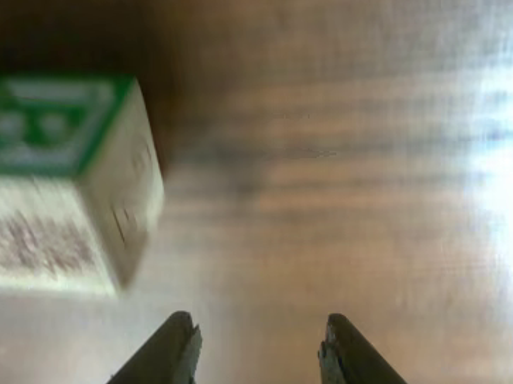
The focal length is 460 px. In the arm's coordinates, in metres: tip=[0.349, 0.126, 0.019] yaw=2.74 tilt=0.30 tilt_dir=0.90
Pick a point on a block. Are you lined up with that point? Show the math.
Block: pixel (31, 171)
Spot straight below the gripper: (264, 237)
Offset right in the image ~ -0.035 m
Offset up in the image ~ 0.043 m
Image right, in the arm's axes = (cos(yaw), sin(yaw)) = (cos(2.74), sin(2.74)) = (-0.920, 0.391)
Image up, in the arm's axes = (-sin(yaw), cos(yaw)) = (-0.391, -0.920)
Move = offset right * image right + offset up * image up = -0.035 * (-0.920, 0.391) + 0.043 * (-0.391, -0.920) = (0.015, -0.053) m
Target = tip + move = (0.349, 0.126) + (0.015, -0.053) = (0.364, 0.073) m
Length of the move = sqrt(0.015**2 + (-0.053)**2) = 0.055 m
Lined up (within 0.02 m)? 0.055 >= 0.02, so no
